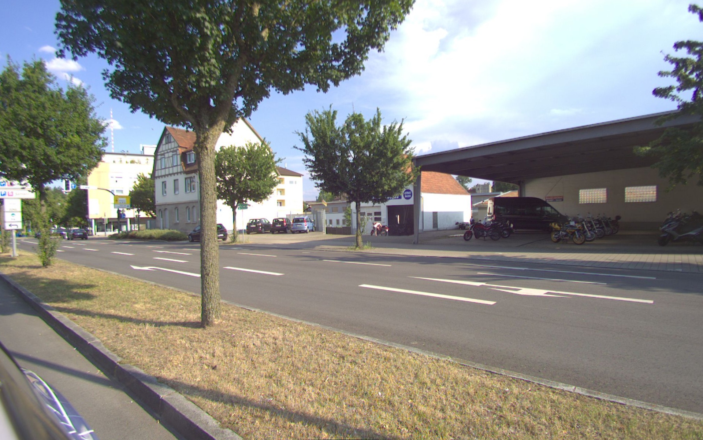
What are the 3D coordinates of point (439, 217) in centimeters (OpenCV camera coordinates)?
(879, -13, 3441)

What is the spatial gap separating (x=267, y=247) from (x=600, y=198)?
28273mm

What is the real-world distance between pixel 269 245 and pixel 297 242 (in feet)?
6.66

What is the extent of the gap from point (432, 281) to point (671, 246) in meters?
13.3

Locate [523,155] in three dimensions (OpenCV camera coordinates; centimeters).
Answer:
(1008, -349, 2072)

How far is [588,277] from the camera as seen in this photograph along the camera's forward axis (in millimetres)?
9247

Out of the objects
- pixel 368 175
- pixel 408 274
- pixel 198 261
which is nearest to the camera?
pixel 198 261

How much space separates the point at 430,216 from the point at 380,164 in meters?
16.6

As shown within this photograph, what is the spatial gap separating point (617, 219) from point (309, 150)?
27.1 m

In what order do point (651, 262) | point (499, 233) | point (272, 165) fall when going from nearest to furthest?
point (651, 262)
point (499, 233)
point (272, 165)

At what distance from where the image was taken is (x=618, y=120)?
47.7 ft

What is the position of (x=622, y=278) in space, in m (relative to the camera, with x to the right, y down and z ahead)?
(6.68, 1.40, 8.83)

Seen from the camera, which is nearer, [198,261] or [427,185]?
[198,261]

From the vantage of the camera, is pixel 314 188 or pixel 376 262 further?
pixel 314 188

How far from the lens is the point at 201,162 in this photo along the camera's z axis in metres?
4.27

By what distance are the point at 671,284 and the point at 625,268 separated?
2.90 m

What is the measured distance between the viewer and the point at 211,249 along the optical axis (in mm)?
4306

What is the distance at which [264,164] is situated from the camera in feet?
82.7

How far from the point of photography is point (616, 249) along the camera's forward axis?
14941 mm

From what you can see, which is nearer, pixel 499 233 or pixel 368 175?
pixel 368 175

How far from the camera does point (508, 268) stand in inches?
440

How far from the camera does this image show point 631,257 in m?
12.8

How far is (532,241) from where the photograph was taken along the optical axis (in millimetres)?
20997
